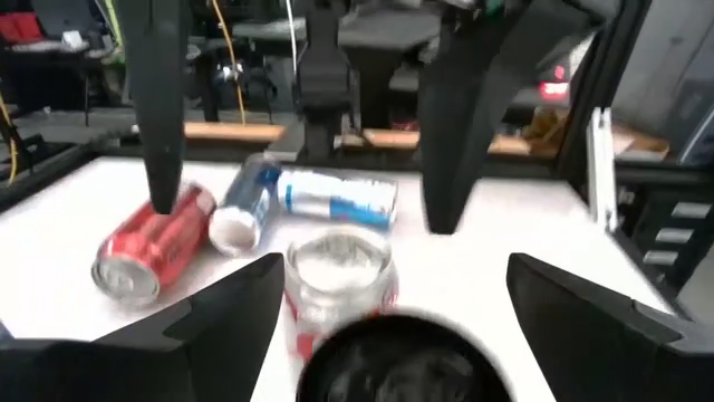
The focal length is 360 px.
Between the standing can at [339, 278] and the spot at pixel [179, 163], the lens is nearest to the spot at pixel [179, 163].
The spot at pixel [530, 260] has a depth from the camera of 0.10 meters.
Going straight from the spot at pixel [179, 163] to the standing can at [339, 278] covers 0.10 meters.
